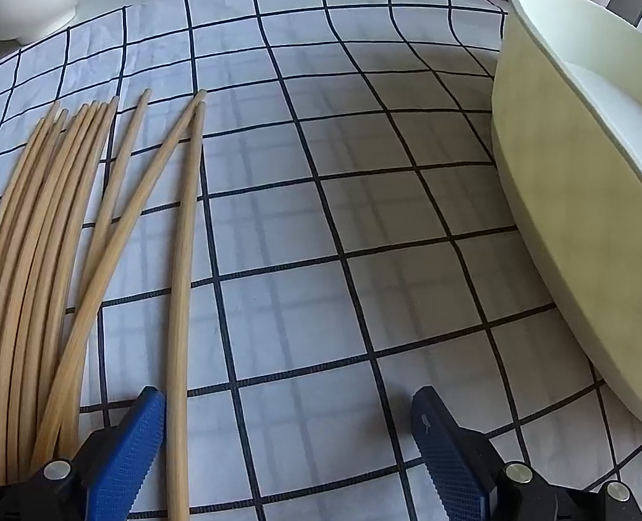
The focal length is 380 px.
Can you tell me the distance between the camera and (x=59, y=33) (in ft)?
0.659

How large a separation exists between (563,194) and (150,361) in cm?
15.0

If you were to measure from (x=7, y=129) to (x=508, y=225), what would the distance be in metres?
0.295

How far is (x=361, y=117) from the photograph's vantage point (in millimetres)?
183

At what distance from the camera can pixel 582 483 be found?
10.3 centimetres

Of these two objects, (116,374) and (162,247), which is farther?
(162,247)

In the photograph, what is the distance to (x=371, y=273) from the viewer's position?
14.1 cm

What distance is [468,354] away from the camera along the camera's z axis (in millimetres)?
128

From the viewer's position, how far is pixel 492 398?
120 millimetres

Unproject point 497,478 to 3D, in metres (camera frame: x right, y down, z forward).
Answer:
(0.041, 0.048, 0.069)

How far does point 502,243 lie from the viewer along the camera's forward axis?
0.153 meters

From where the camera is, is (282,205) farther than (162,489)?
Yes

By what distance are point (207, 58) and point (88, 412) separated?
0.205 m

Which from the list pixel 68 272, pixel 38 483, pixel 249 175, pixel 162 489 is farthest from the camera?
pixel 249 175

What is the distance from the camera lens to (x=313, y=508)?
0.099 meters

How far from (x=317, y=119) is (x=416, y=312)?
106 millimetres

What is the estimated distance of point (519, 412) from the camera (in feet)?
0.386

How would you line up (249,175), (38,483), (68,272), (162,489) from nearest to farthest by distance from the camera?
(38,483) → (162,489) → (68,272) → (249,175)

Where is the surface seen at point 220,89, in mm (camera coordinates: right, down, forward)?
(-53, -96, 190)

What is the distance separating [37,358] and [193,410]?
0.214 feet

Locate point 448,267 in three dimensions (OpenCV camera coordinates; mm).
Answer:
(50, 2, 145)

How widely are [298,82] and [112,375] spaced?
0.566ft

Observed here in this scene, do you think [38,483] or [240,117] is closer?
[38,483]
